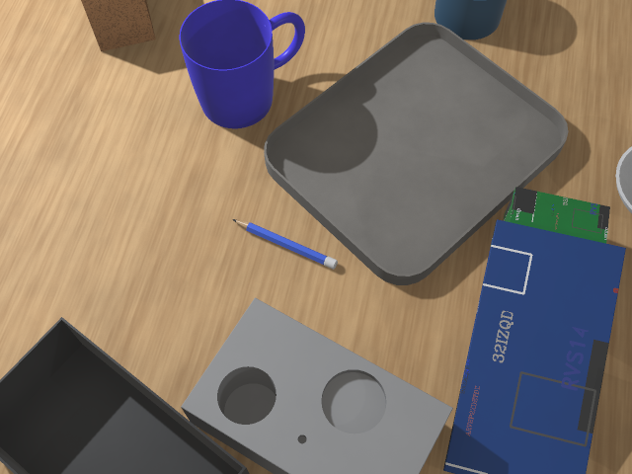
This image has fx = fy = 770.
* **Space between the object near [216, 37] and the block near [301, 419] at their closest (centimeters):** 20 centimeters
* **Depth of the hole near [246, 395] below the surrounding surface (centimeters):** 5 centimeters
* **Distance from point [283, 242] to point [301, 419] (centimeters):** 17 centimeters
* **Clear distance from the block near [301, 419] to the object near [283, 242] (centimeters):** 7 centimeters
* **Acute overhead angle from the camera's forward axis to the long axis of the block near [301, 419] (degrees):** 58 deg
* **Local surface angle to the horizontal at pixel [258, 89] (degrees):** 87 deg
